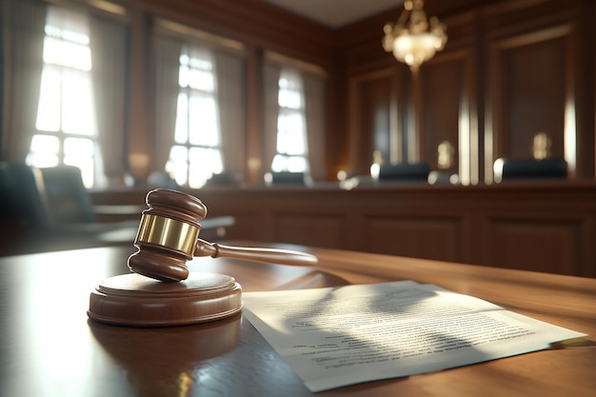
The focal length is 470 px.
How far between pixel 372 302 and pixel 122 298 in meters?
0.34

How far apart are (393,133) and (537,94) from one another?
8.06ft

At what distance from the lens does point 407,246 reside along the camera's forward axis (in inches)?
118

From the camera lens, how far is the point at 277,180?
4.37 m

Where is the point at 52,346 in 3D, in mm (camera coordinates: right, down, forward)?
(-246, 148, 469)

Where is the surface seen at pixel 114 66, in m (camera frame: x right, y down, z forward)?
(-2.40, -1.73, 6.12)

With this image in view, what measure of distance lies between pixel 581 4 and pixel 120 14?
6185 mm

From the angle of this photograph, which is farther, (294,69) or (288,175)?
(294,69)

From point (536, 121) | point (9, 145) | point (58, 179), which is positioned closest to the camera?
point (58, 179)

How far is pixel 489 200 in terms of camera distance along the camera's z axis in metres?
2.67

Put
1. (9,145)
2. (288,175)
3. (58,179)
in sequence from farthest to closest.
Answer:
(9,145) > (288,175) > (58,179)

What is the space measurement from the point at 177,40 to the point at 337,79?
3.54 metres

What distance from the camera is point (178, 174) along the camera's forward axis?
271 inches

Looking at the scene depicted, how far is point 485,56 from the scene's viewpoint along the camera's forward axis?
7.15 meters

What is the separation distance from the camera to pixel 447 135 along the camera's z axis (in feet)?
25.2

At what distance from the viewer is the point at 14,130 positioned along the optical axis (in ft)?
17.1

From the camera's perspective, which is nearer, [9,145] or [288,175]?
[288,175]

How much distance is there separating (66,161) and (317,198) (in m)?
3.96

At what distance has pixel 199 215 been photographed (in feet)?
1.96

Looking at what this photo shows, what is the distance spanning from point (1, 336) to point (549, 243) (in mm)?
2620

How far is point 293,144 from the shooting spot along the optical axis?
8.69 metres

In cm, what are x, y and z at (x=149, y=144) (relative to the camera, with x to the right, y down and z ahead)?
(-205, -75, 646)

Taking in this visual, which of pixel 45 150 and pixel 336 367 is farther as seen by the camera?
pixel 45 150
